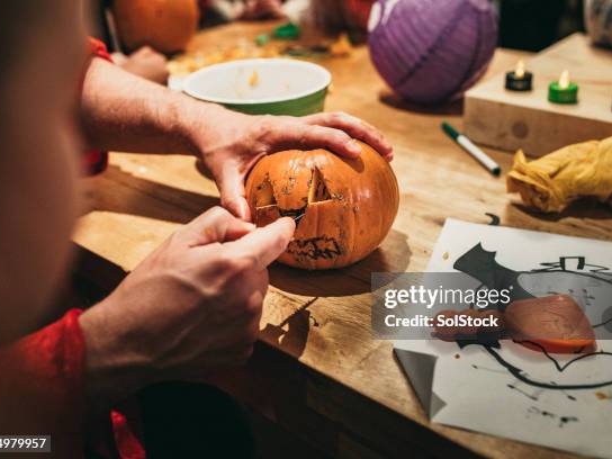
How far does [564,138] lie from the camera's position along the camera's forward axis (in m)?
1.23

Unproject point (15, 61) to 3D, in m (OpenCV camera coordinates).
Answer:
(-0.28, -0.16, 0.53)

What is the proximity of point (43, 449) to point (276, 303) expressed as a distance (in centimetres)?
36

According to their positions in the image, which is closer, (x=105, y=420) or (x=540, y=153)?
(x=105, y=420)

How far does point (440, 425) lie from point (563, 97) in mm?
895

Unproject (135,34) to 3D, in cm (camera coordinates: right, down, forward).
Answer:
(-63, -72, 207)

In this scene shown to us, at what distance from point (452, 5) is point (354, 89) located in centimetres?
42

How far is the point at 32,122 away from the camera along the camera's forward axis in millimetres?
567

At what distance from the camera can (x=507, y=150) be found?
131cm

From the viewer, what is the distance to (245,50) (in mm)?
2052

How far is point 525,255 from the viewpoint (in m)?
0.93

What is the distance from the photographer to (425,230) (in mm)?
1030

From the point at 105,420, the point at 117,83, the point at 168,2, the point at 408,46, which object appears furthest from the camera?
the point at 168,2

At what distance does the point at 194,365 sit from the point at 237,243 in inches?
6.7

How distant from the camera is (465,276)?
0.89 metres

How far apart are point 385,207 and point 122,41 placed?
162 centimetres

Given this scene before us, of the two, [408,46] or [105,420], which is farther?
[408,46]

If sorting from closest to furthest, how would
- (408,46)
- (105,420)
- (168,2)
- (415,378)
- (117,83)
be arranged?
(415,378), (105,420), (117,83), (408,46), (168,2)

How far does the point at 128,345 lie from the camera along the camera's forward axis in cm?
71

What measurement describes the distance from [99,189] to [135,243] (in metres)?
0.28

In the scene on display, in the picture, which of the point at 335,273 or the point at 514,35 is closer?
the point at 335,273

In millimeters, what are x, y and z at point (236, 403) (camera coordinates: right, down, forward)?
(-126, 318, 1022)

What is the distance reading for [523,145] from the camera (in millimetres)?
1288
